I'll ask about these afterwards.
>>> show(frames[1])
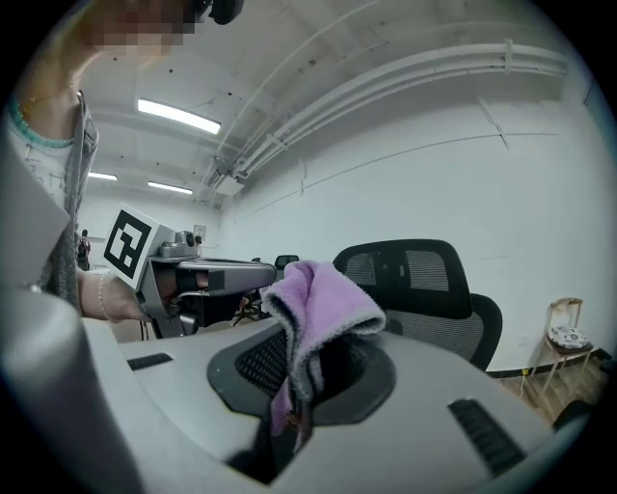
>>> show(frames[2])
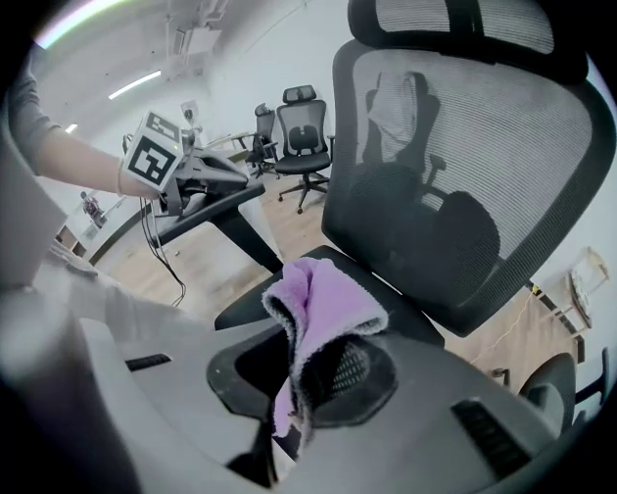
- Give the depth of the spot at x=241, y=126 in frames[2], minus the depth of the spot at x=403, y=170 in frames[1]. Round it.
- 1.2 m.
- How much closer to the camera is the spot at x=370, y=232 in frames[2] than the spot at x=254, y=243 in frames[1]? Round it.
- 2.5 m.
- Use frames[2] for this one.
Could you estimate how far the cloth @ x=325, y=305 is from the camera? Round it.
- About 0.1 m.
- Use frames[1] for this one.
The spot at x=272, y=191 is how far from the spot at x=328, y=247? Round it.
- About 1.6 m.
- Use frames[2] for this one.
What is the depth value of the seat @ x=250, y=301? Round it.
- About 0.4 m.
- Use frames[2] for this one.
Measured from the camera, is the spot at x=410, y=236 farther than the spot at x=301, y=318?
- Yes.
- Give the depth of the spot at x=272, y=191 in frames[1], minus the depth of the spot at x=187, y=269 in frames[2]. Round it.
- 1.4 m.
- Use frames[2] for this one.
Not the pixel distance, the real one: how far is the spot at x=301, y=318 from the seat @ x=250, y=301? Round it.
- About 0.4 m.
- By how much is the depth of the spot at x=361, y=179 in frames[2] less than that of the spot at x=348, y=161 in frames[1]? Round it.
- 1.3 m.
